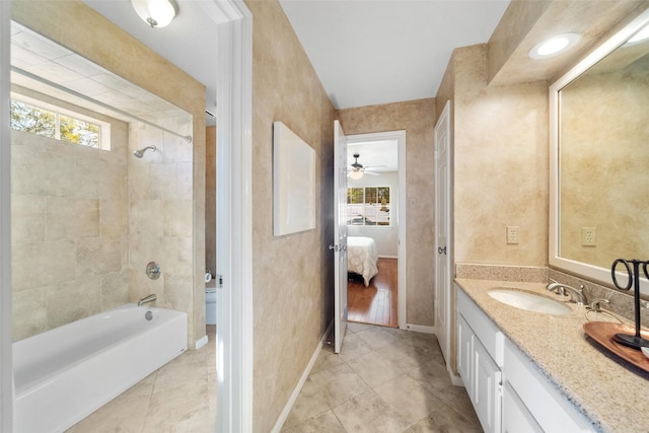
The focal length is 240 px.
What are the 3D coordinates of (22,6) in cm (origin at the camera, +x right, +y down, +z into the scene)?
(-160, -111, 128)

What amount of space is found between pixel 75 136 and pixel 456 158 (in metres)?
3.20

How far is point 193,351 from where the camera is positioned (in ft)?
7.37

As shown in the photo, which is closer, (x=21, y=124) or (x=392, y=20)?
(x=392, y=20)

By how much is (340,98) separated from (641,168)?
2258mm

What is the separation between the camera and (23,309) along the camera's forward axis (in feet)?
5.89

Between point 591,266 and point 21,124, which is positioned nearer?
point 591,266

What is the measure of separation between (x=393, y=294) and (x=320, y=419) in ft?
8.38

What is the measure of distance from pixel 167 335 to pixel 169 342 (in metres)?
0.07

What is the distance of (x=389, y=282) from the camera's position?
4523mm

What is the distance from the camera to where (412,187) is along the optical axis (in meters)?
2.70

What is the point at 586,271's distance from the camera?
1.32 metres

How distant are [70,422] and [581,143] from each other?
3413mm

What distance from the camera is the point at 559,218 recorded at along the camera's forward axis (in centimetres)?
157

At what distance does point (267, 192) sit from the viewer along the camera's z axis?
132 centimetres

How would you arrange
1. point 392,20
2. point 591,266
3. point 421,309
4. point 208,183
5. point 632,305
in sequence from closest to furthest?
point 632,305 → point 591,266 → point 392,20 → point 421,309 → point 208,183

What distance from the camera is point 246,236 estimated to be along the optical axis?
3.66ft

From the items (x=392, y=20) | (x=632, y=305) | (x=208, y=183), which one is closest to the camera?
(x=632, y=305)

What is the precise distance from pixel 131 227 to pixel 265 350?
2.12 meters

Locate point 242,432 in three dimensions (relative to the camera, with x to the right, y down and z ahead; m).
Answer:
(-0.37, 0.98, 1.10)

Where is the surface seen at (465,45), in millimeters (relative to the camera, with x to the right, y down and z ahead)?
(1035, -1253, 1771)

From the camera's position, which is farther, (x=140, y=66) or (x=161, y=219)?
(x=161, y=219)

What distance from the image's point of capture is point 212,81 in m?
2.26
